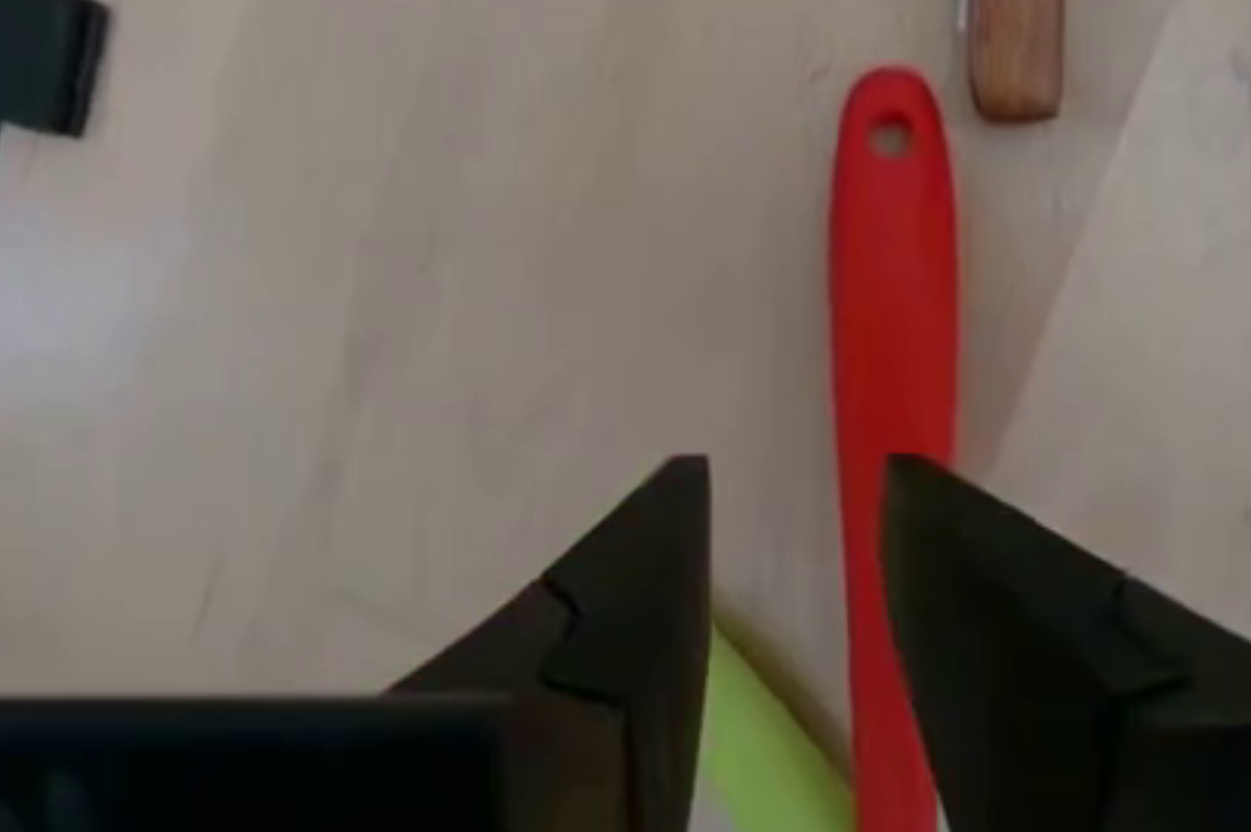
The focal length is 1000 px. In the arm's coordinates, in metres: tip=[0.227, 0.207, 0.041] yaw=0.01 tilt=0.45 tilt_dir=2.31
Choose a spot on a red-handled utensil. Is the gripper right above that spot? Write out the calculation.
Red-handled utensil: at (895, 349)
Spot straight below the gripper: (844, 450)
Offset right in the image ≈ 0.007 m
Offset up in the image ≈ 0.014 m
Image right, in the arm's axes = (cos(yaw), sin(yaw)) = (cos(0.01), sin(0.01)) = (1.000, 0.010)
Image up, in the arm's axes = (-sin(yaw), cos(yaw)) = (-0.010, 1.000)
Move = offset right · image right + offset up · image up = 0.007 · (1.000, 0.010) + 0.014 · (-0.010, 1.000) = (0.007, 0.014) m
New position = tip + move = (0.227, 0.207) + (0.007, 0.014) = (0.234, 0.221) m
Length of the move = √(0.007² + 0.014²) = 0.016 m
Lined up (within 0.02 m)? 0.016 < 0.02, so yes
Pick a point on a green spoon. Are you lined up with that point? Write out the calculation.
Green spoon: at (765, 725)
Spot straight below the gripper: (844, 450)
Offset right in the image ≈ -0.011 m
Offset up in the image ≈ -0.041 m
Image right, in the arm's axes = (cos(yaw), sin(yaw)) = (cos(0.01), sin(0.01)) = (1.000, 0.010)
Image up, in the arm's axes = (-sin(yaw), cos(yaw)) = (-0.010, 1.000)
Move = offset right · image right + offset up · image up = -0.011 · (1.000, 0.010) + (-0.041) · (-0.010, 1.000) = (-0.011, -0.041) m
New position = tip + move = (0.227, 0.207) + (-0.011, -0.041) = (0.216, 0.166) m
Length of the move = √((-0.011)² + (-0.041)²) = 0.042 m
Lined up (within 0.02 m)? 0.042 ≥ 0.02, so no
